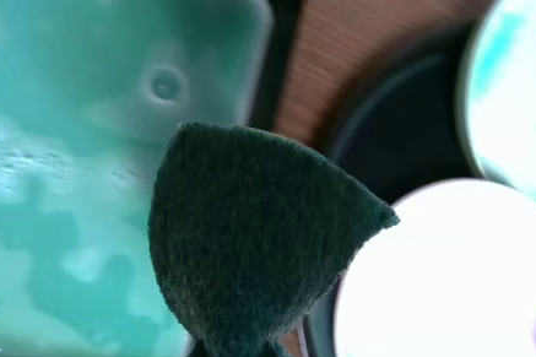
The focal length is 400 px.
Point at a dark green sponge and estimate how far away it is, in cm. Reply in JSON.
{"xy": [263, 221], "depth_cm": 8.9}
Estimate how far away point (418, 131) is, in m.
0.279
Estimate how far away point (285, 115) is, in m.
0.255
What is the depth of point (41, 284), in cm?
21.1
